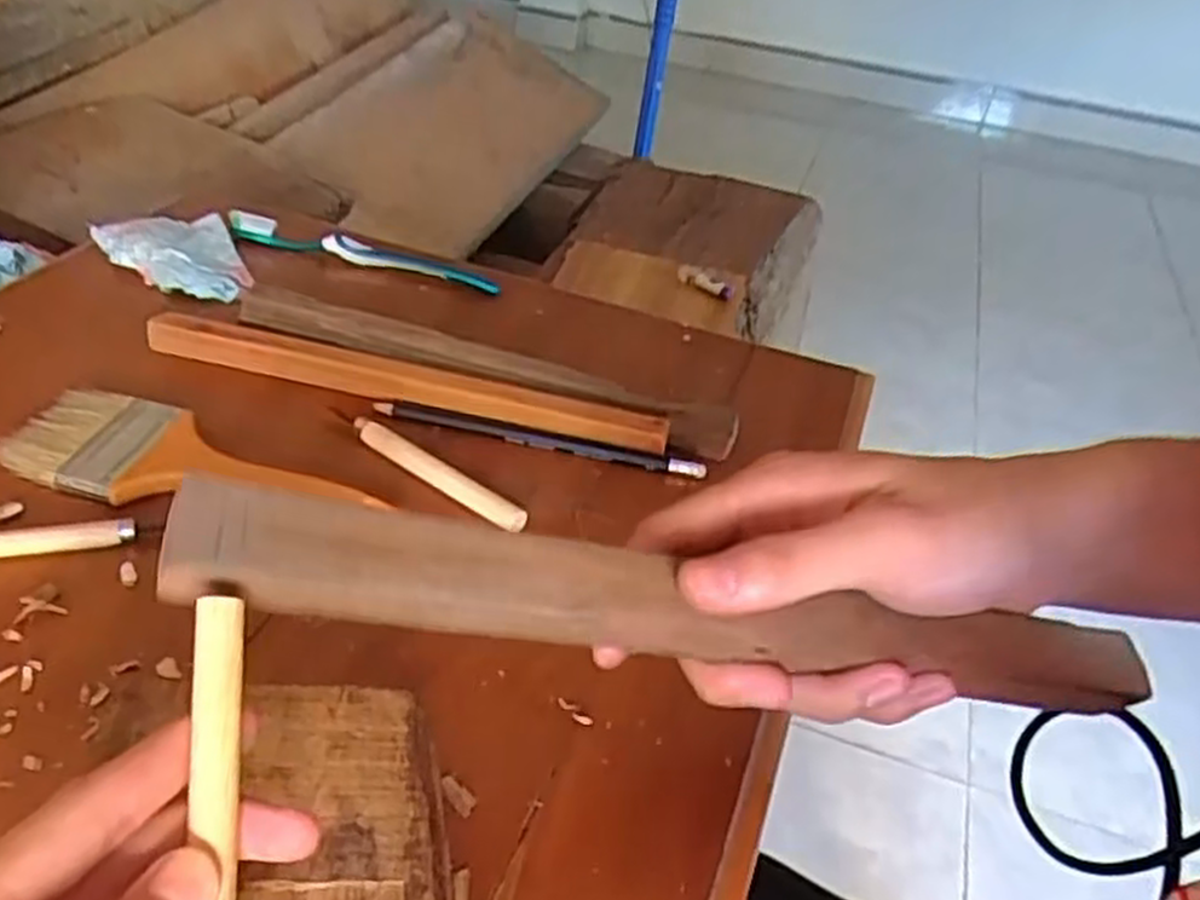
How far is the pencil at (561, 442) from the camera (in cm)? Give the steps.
Edge pixels: (374, 405), (706, 472)
Actual size across the line of sight ≈ 17.5 cm
Size in pixels = √((706 − 374)² + (472 − 405)²) = 339 px
Focal length ≈ 930 px
Depth = focal length × actual size / size in pixels = 930 × 17.5 / 339 = 48.0 cm
